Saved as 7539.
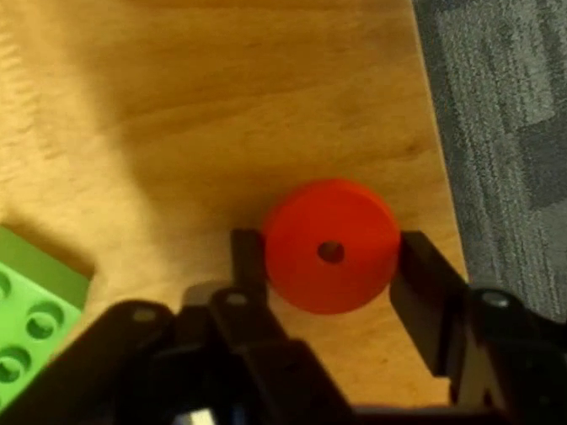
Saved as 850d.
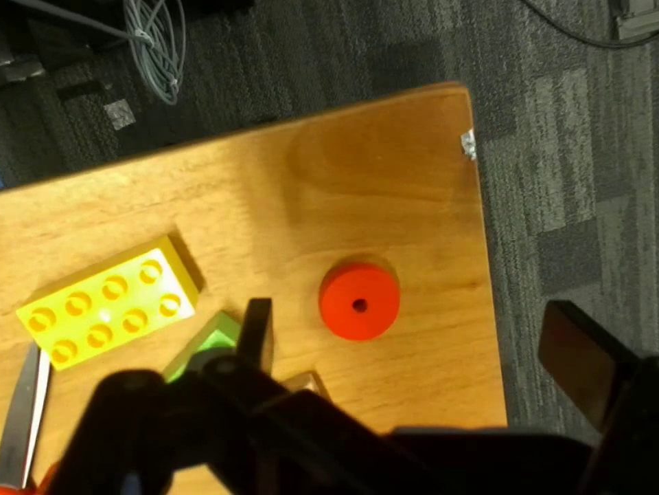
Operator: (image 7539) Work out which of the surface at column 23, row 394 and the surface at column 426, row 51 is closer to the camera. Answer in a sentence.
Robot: Between the surface at column 23, row 394 and the surface at column 426, row 51, the one that comes first in depth is the surface at column 23, row 394.
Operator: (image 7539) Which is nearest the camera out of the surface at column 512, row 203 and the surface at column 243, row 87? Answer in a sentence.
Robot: Measured from the camera, the closer of the surface at column 512, row 203 and the surface at column 243, row 87 is the surface at column 243, row 87.
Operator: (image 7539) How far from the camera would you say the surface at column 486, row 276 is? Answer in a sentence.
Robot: Seen from the camera, the surface at column 486, row 276 lies at a depth of 126.5 cm.
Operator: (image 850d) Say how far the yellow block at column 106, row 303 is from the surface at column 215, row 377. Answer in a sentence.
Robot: The actual distance between the yellow block at column 106, row 303 and the surface at column 215, row 377 is close to 10.9 cm.
